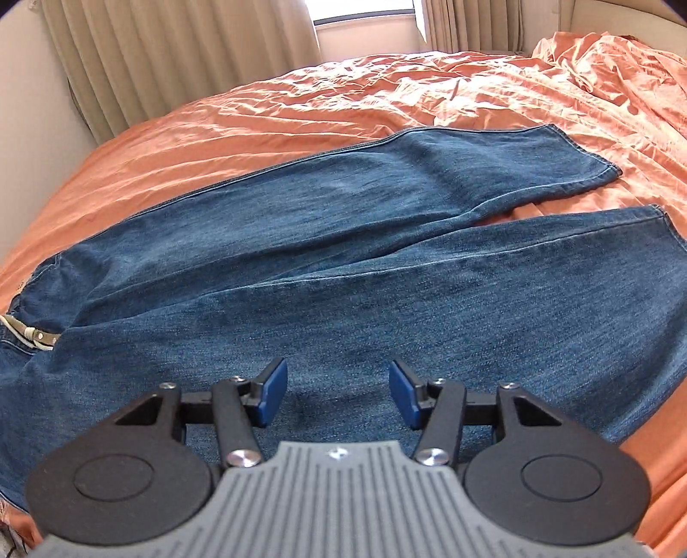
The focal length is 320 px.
Given point (353, 324) and point (291, 247), return the one closer to the camera.
Options: point (353, 324) | point (291, 247)
Answer: point (353, 324)
Of point (350, 49) and point (159, 292), which is a longer way from the camera?
Options: point (159, 292) | point (350, 49)
Answer: point (350, 49)
Is distance camera to point (567, 226) smaller than 4 inches?
Options: No | Yes
Answer: No
How much farther into the scene does point (70, 236) lie than point (526, 384)?
Options: 6.2 inches | 9.6 inches | 4.0 inches
Answer: 9.6 inches
Find the real distance, not the image one, between point (70, 236) and point (350, 49).
Options: 30.1 inches | 6.7 inches | 63.9 inches | 14.2 inches
Answer: 63.9 inches
